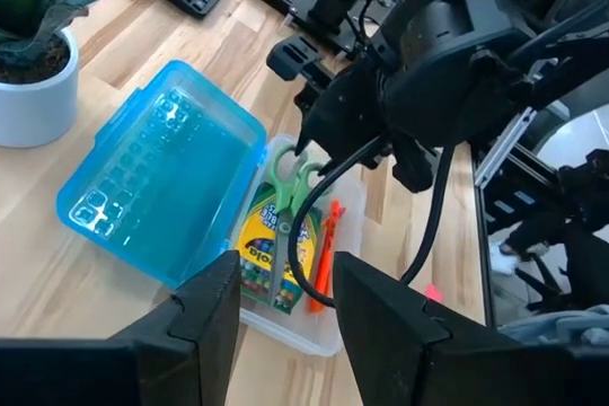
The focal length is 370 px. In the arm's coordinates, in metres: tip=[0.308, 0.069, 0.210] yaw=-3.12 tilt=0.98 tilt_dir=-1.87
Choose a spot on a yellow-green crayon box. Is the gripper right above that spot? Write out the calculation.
Yellow-green crayon box: pixel (255, 241)
Going straight down, the gripper lands at: (152, 369)
Error right in the picture ≈ 0.070 m
Error up in the picture ≈ 0.108 m
Picture right, in the arm's axes = (cos(yaw), sin(yaw)) = (cos(-3.12), sin(-3.12)) = (-1.000, -0.022)
Picture up, in the arm's axes = (-sin(yaw), cos(yaw)) = (0.022, -1.000)
Move = error right × picture right + error up × picture up = 0.070 × (-1.000, -0.022) + 0.108 × (0.022, -1.000) = (-0.068, -0.110) m
New position = tip + move = (0.308, 0.069) + (-0.068, -0.110) = (0.240, -0.041) m
Distance to move = √((-0.068)² + (-0.110)²) = 0.129 m
Lined up (within 0.02 m)? 0.129 ≥ 0.02, so no
